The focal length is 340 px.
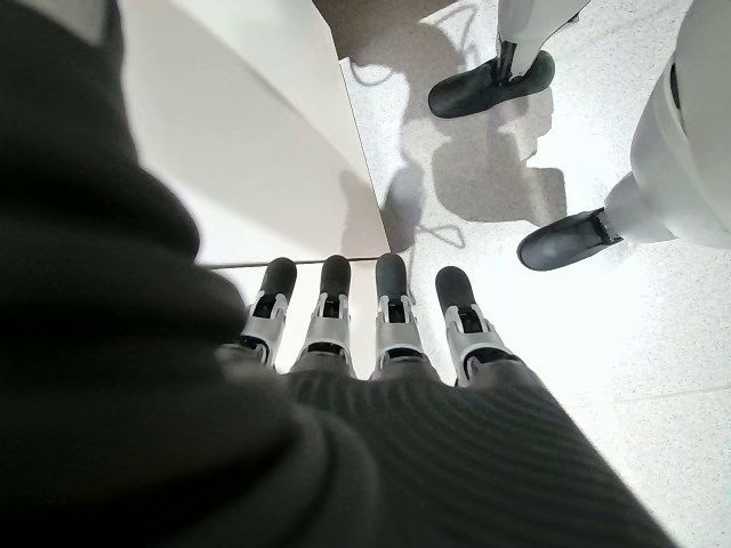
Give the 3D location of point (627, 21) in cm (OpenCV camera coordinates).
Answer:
(39.5, -34.9, 44.0)

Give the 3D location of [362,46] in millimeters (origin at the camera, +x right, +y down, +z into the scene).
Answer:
(46, -396, 573)

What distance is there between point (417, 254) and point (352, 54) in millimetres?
363

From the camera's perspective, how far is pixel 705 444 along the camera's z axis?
42.8cm

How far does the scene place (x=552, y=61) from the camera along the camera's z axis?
462 millimetres

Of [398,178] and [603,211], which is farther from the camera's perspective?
[398,178]

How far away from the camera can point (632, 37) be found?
437 millimetres

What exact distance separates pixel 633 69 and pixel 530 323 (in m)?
0.369

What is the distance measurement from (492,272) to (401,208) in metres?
0.175

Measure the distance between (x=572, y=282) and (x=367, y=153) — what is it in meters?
0.370

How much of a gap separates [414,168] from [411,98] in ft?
0.368

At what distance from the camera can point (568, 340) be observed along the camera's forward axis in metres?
0.485

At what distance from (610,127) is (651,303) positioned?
24.2 cm

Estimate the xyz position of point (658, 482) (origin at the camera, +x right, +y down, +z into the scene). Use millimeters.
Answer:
(447, 282, 452)

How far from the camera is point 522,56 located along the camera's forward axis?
40.7cm

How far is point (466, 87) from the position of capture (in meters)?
0.487

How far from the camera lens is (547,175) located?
1.575ft

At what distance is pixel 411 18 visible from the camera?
544mm

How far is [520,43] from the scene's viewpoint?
0.381 m
